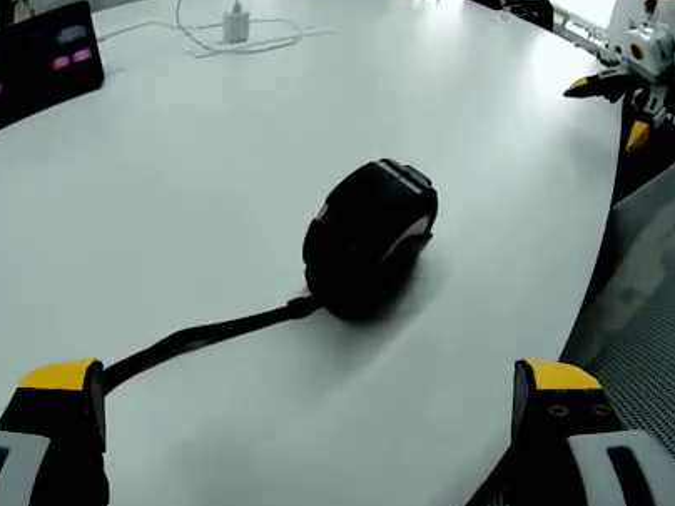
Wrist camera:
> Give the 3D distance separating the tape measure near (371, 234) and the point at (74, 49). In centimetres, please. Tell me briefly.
48.2 centimetres
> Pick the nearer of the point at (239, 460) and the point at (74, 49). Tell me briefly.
Should be the point at (239, 460).
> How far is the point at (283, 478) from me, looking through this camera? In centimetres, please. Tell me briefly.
Somewhere near 15.7 centimetres.
